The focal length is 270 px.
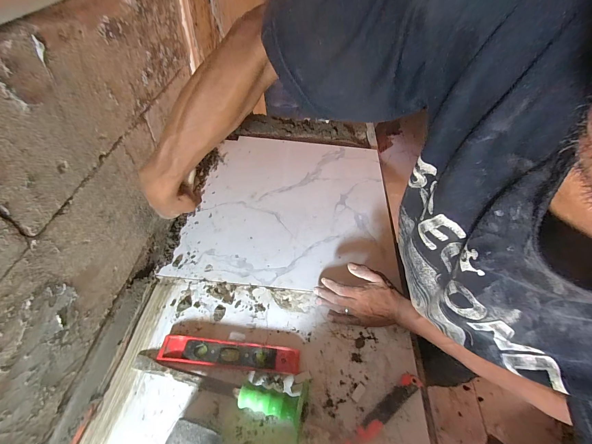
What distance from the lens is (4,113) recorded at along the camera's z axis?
0.28 meters

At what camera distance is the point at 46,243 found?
342 millimetres

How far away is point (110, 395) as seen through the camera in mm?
414

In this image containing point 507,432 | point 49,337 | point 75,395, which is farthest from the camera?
point 507,432

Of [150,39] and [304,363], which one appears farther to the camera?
[150,39]

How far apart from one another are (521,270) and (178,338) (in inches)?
18.68

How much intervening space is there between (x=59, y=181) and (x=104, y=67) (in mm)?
187

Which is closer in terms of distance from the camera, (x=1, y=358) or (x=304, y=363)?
(x=1, y=358)

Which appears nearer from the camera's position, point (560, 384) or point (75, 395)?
point (560, 384)

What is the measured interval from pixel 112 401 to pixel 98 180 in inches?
13.11

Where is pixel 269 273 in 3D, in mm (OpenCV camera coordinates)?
(-54, 105, 562)

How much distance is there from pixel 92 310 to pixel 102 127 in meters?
0.29

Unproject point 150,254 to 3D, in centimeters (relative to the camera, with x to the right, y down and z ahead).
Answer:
(-30.6, 6.9, 57.6)

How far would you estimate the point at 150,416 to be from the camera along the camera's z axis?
40.1cm

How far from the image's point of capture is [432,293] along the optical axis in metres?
0.35

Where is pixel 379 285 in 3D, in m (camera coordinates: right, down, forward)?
(0.147, 0.113, 0.485)

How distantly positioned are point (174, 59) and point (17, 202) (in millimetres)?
447

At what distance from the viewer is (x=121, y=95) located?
1.473ft

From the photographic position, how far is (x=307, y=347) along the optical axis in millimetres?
472

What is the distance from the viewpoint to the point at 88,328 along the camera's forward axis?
16.89 inches

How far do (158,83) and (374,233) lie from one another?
22.11 inches

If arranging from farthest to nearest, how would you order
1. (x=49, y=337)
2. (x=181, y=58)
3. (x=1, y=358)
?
(x=181, y=58)
(x=49, y=337)
(x=1, y=358)

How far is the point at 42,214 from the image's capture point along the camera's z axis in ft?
1.09
